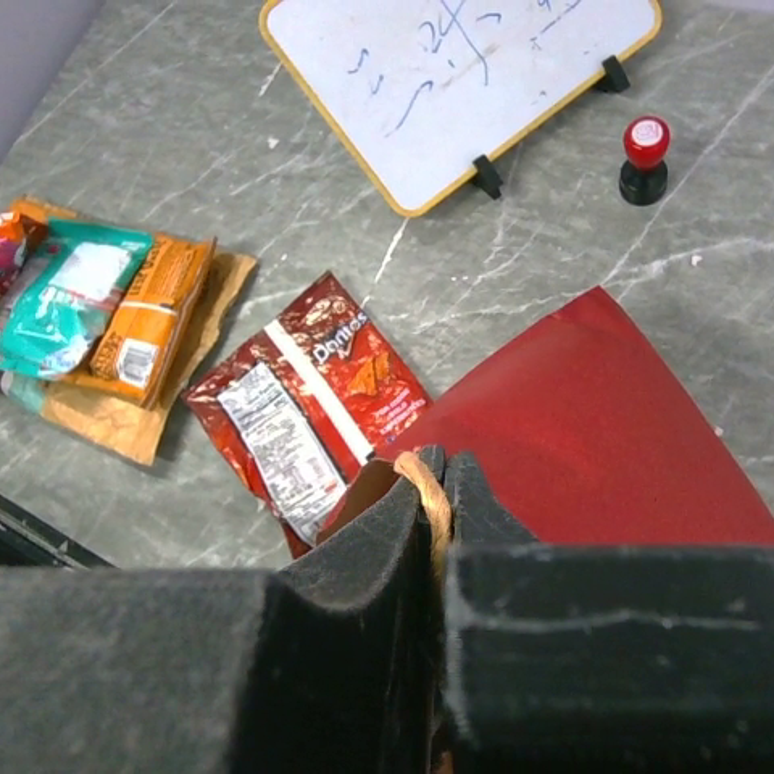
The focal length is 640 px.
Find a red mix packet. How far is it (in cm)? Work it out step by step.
Position in the image: (297, 410)
Edges: (240, 477), (390, 348)
Size in the image = √((390 - 240)² + (477 - 348)²) = 198 px
Real size ≈ 16.7 cm
Distance from the camera = focal length × real size / size in the image = 640 × 16.7 / 198 = 54.0 cm
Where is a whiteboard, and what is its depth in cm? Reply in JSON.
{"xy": [426, 87], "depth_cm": 54.7}
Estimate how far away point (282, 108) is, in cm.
66.3
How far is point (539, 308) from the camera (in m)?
0.548
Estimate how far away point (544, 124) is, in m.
0.595
